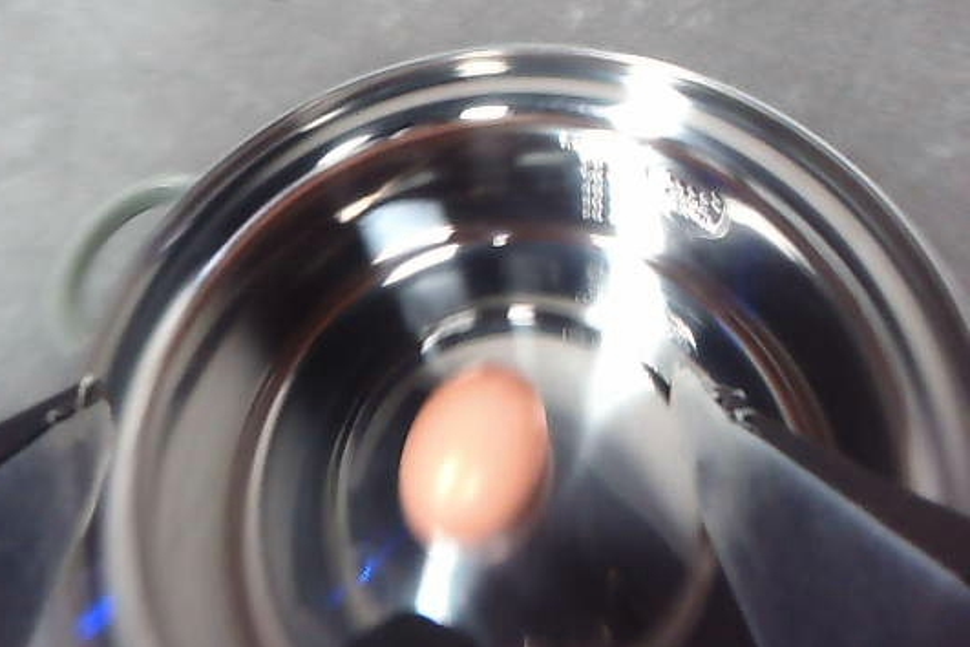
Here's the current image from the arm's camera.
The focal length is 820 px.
Work out how far the gripper fingertips are from the pinkish egg at (475, 454). (Unit: cm) A rough figure will do. Answer in JSON.

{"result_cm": 12}

How far ahead, along the approach direction, is the shiny steamer at (495, 63) from the gripper fingers? (Unit: cm) A rough figure will do. Answer in JSON.

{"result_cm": 13}

Align with the shiny steamer at (495, 63): left or right? Answer in JSON.

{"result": "right"}

